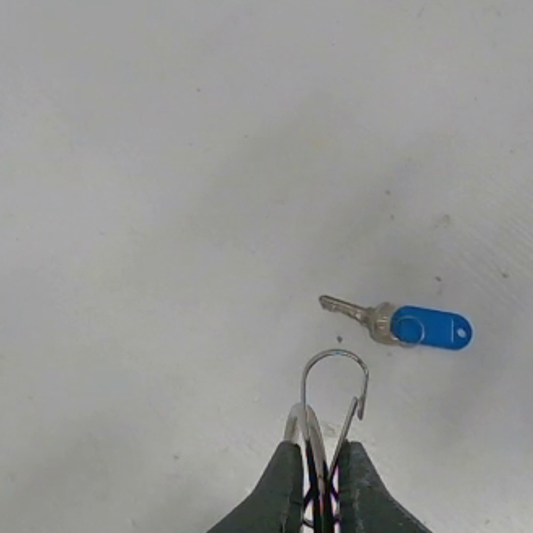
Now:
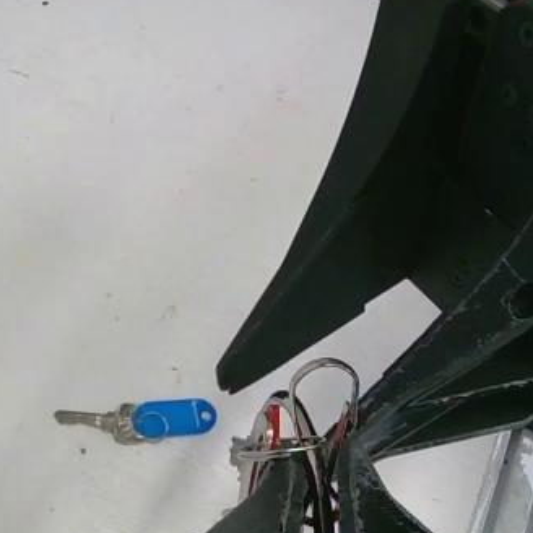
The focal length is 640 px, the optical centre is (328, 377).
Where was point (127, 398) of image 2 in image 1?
[388, 298]
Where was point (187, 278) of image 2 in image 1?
[467, 190]
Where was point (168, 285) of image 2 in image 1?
[446, 193]
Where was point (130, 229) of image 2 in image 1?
[419, 130]
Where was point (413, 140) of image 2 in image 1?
out of view
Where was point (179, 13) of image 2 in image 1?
out of view
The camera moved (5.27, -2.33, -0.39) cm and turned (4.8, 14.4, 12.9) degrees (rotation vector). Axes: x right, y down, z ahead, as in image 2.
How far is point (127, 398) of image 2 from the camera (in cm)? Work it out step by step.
Same point in image 1: (388, 298)
Lens distortion: small
Corrected for the turn = (388, 298) rotated by (-4.8, -14.4, -12.9) degrees = (214, 358)
Parallax in x = 214 - 127 = 87 px
Pixels from centre = 214 - 328 = -114 px
Depth = (focal length * move right - pixels from centre * move ahead) / parallax = (640 * 5.27 - (-114) * (-0.39)) / 87 = (3372.8 - 44.46) / 87 = 3328.34 / 87 = 38.3 cm
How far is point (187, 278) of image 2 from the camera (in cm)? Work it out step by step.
Same point in image 1: (467, 190)
Lens distortion: small
Corrected for the turn = (467, 190) rotated by (-4.8, -14.4, -12.9) degrees = (267, 242)
Parallax in x = 267 - 187 = 80 px
Pixels from centre = 267 - 328 = -61 px
Depth = (focal length * move right - pixels from centre * move ahead) / parallax = (640 * 5.27 - (-61) * (-0.39)) / 80 = (3372.8 - 23.79) / 80 = 3349.01 / 80 = 41.9 cm
